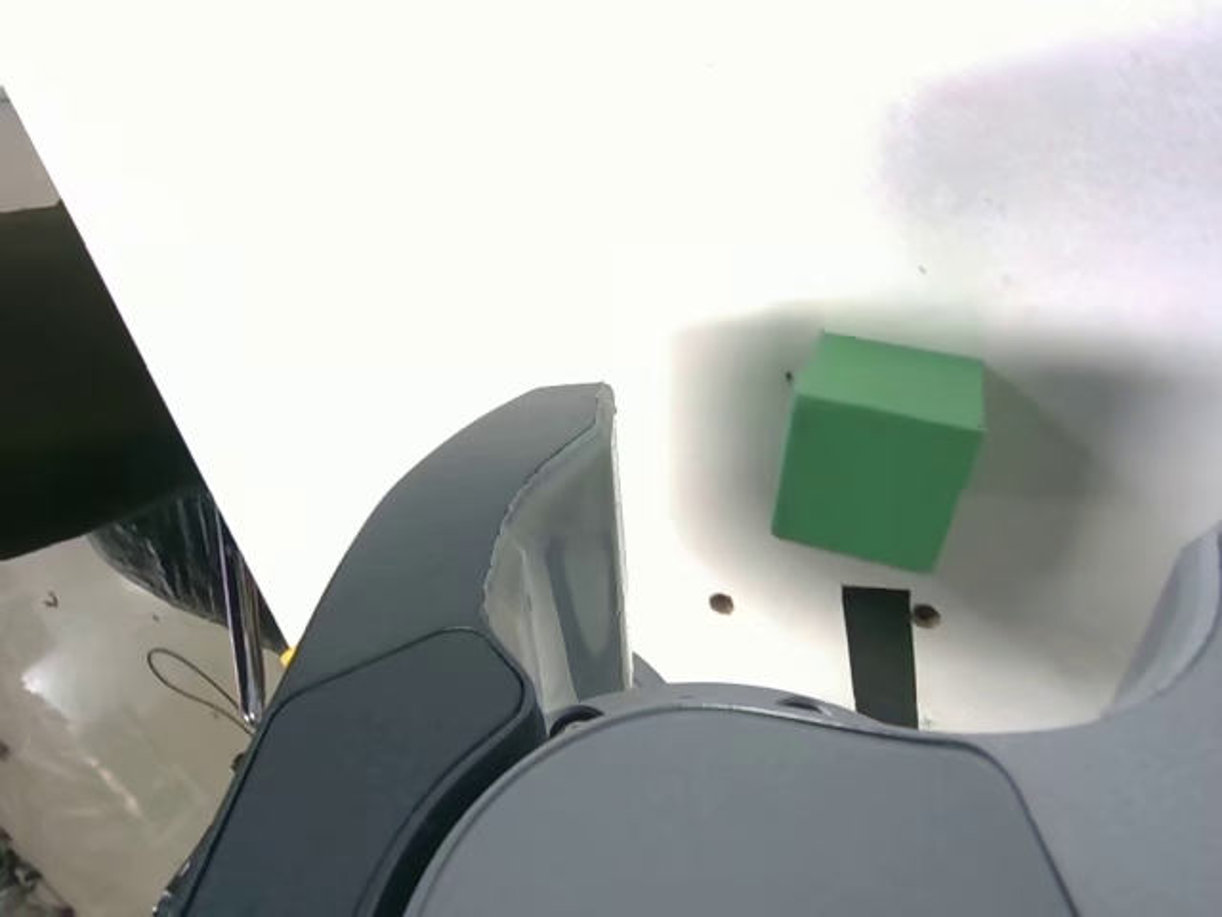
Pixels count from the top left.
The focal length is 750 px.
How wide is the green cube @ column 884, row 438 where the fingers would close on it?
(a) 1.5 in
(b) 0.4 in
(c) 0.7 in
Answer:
a
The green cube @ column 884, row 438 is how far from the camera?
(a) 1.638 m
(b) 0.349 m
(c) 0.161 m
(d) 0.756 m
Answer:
c
